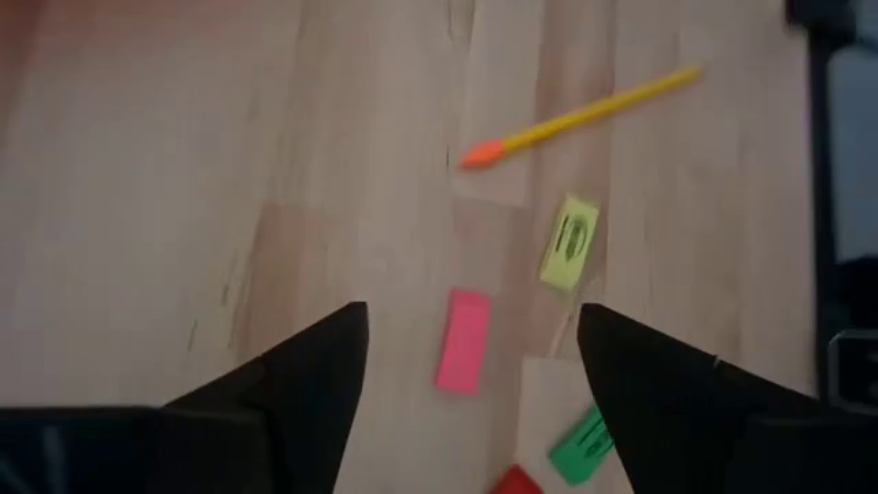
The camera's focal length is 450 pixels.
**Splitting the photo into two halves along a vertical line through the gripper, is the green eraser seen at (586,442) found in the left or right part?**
Right.

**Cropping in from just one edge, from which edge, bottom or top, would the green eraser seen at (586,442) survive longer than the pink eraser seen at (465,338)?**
Top.

